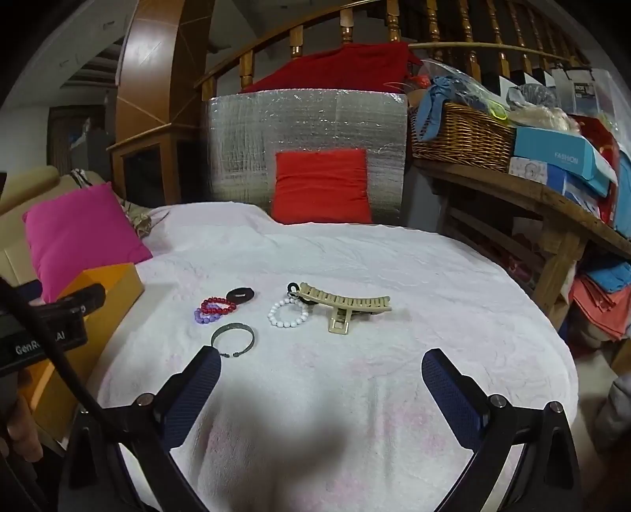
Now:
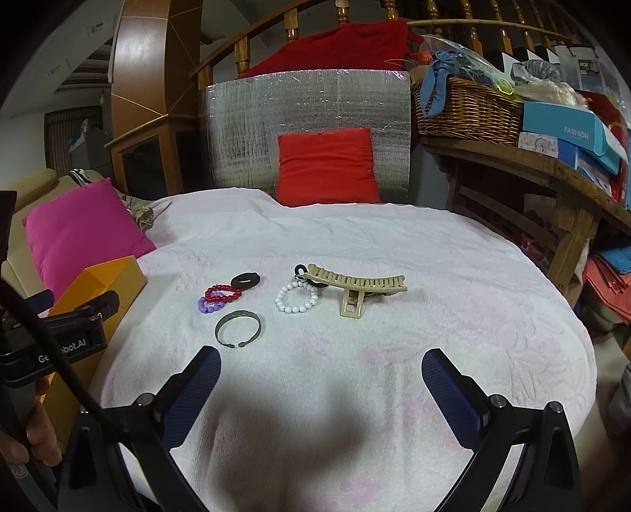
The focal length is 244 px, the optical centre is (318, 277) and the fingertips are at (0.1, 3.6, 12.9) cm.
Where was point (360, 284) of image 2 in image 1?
[348, 303]
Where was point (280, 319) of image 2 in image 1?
[272, 332]
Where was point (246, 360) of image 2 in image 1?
[240, 368]
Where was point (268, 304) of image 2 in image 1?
[261, 318]
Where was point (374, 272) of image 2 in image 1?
[361, 292]
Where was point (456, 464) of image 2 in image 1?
[435, 470]
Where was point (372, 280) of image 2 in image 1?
[359, 299]
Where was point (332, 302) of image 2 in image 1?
[321, 319]
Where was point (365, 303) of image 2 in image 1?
[352, 320]
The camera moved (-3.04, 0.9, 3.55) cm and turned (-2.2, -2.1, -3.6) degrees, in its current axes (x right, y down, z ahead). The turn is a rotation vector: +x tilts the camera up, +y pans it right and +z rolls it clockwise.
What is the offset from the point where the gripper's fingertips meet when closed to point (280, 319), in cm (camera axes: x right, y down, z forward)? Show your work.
Same point in image 1: (272, 332)
Lens distortion: too large to triangulate
Depth ≈ 30.9 cm
Right of the camera ≈ -5.0 cm
Down from the camera ≈ 5.4 cm
Offset = (right, down, depth) − fingertips = (-5.0, 5.4, 30.9) − (0.1, 3.6, 12.9) = (-5.1, 1.8, 18.0) cm
Is that point where the fingertips would close? no
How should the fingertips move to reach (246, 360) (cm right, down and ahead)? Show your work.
Same point in image 1: (240, 368)
Lens distortion: too large to triangulate
Depth ≈ 25.4 cm
Right of the camera ≈ -8.1 cm
Down from the camera ≈ 9.3 cm
Offset = (right, down, depth) − fingertips = (-8.1, 9.3, 25.4) − (0.1, 3.6, 12.9) = (-8.2, 5.7, 12.5) cm
Is that point where the fingertips would close? no
